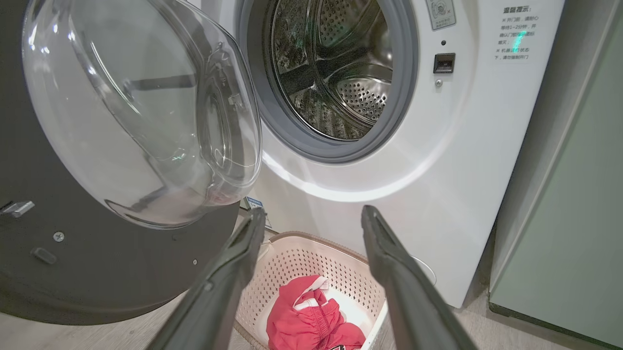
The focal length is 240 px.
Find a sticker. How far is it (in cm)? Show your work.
Position in the image: (518, 33)
Edge pixels: (495, 32), (538, 34)
Apparent size = √((538 - 495)² + (34 - 32)²) = 43 px
True size ≈ 3.7 cm
Distance from the camera = focal length × true size / apparent size = 240 × 3.7 / 43 = 20.7 cm
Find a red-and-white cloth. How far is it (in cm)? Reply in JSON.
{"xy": [305, 327], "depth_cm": 39.8}
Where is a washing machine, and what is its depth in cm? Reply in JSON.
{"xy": [396, 80], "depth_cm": 31.7}
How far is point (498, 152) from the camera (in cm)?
28.1
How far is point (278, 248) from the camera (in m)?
0.559
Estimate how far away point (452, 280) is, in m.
0.439
